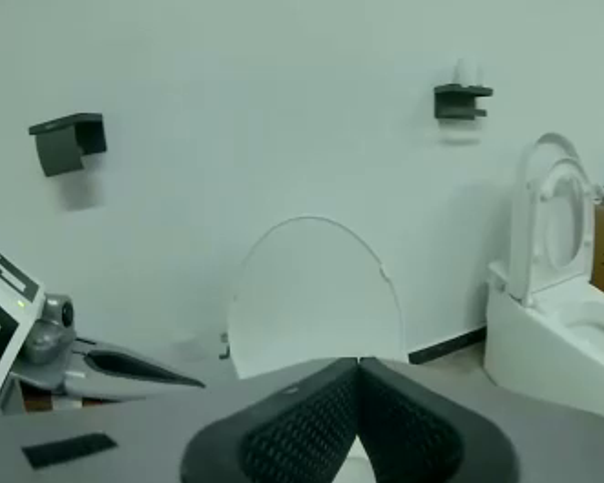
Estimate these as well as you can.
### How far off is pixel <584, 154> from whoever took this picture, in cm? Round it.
About 84 centimeters

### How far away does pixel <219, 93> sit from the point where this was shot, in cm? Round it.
About 68 centimeters

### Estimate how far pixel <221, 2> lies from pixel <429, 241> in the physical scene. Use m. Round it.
About 0.97 meters

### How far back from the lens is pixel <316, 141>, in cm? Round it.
About 74 centimeters

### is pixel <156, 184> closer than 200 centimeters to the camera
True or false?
True

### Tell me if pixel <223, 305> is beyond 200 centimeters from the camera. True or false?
False

